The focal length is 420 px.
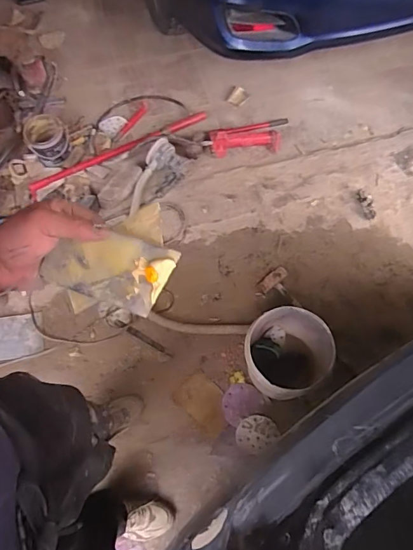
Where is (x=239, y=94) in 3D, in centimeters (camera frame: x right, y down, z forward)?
(16.2, -87.4, 203.0)

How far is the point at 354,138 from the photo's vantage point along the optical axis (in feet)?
6.27

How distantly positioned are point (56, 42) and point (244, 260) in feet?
5.59

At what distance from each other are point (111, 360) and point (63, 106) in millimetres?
1326

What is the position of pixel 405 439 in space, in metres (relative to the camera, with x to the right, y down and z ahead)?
(0.348, 0.289, 0.733)

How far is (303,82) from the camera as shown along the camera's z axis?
80.38 inches

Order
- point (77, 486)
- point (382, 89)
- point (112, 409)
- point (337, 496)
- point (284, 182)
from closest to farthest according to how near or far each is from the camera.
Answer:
point (77, 486) → point (337, 496) → point (112, 409) → point (284, 182) → point (382, 89)

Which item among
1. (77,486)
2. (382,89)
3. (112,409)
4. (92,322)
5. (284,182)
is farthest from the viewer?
(382,89)

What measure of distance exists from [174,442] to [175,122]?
1.39 metres

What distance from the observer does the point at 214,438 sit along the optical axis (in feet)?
4.51

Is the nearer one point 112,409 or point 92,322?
point 112,409

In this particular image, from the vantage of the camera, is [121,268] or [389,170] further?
[389,170]

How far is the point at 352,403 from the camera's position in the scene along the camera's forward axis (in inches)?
31.42

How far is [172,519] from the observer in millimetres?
1258

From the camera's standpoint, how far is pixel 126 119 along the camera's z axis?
2.00 metres

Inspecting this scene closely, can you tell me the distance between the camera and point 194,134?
192.5 cm

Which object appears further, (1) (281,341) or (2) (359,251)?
(2) (359,251)

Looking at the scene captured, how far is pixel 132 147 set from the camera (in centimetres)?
184.3

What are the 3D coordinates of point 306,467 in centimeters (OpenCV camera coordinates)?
(18.0, 34.5, 75.2)

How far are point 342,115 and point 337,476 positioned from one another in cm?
174.7

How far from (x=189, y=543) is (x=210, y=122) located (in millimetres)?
1721

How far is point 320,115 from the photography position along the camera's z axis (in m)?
1.99

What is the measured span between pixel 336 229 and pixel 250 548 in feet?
4.22
